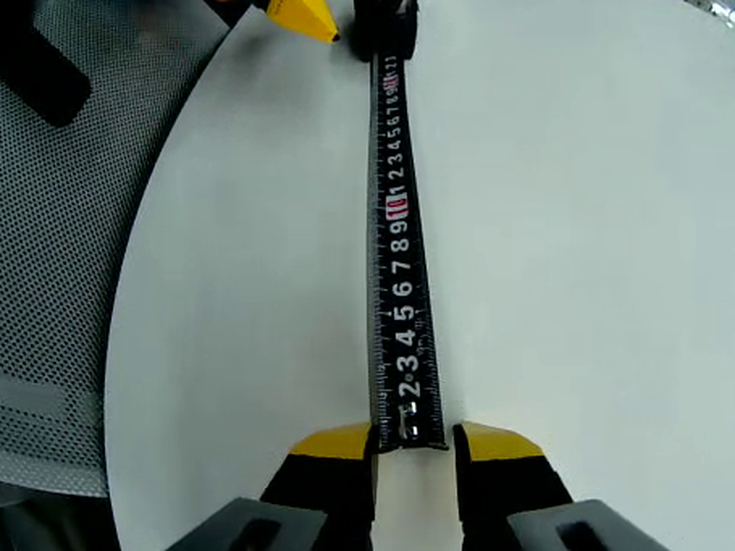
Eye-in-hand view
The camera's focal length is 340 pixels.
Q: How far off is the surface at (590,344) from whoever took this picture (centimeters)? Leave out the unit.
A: 12.8
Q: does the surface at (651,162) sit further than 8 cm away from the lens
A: Yes
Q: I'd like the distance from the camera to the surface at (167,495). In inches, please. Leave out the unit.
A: 5.0
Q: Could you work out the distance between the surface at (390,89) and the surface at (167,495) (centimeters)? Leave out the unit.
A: 26.0
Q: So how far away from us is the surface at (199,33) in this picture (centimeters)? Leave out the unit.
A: 26.0
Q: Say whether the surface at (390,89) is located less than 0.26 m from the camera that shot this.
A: Yes
